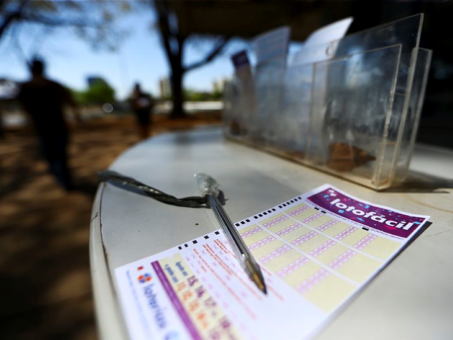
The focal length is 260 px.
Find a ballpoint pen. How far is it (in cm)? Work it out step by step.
Location: (230, 230)
Edges: (199, 174), (264, 292)
Apparent size = sqrt((264 - 199)^2 + (292 - 174)^2) = 135 px
Real size ≈ 9.3 cm
Distance = focal length * real size / apparent size = 260 * 9.3 / 135 = 17.9 cm
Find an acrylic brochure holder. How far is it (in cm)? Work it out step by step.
Location: (338, 103)
Edges: (225, 125), (425, 87)
Apparent size = sqrt((425 - 225)^2 + (125 - 87)^2) = 204 px
Real size ≈ 22.3 cm
Distance = focal length * real size / apparent size = 260 * 22.3 / 204 = 28.4 cm
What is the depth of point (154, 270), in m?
0.158
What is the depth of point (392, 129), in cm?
25.3
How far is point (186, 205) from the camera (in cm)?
23.0
